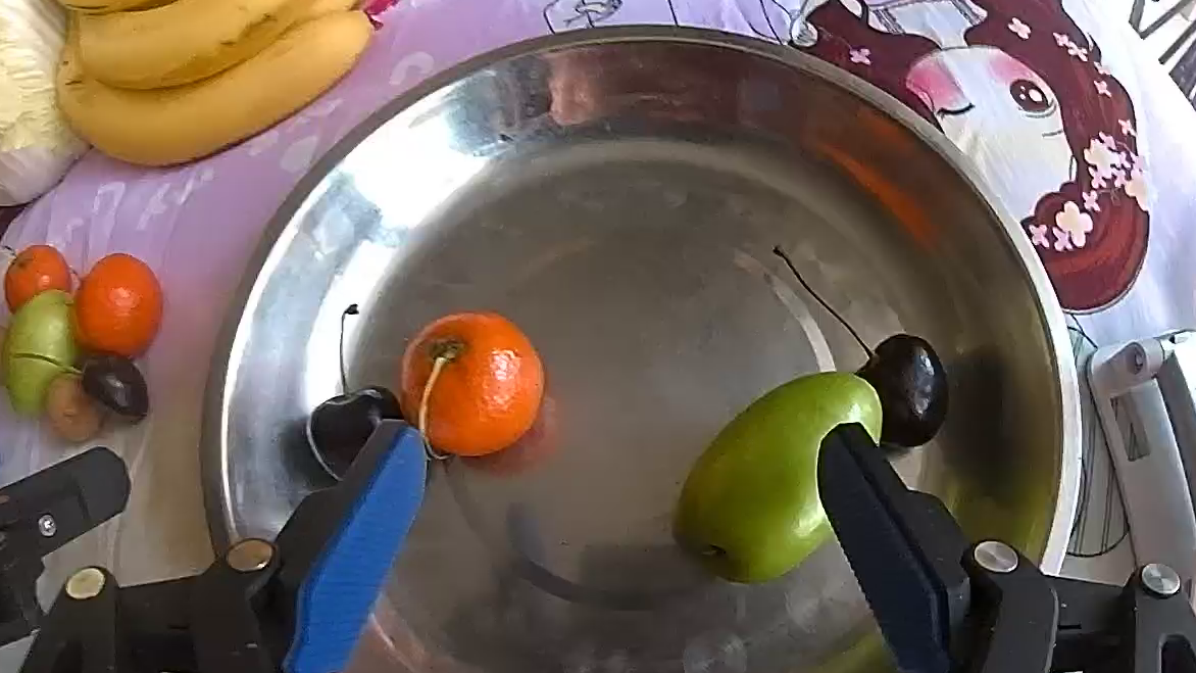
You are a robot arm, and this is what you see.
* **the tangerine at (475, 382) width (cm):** 3.8
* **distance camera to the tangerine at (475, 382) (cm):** 14.6
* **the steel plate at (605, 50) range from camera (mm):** 202
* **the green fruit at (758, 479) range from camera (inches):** 5.1
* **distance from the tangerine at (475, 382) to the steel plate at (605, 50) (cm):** 11.8
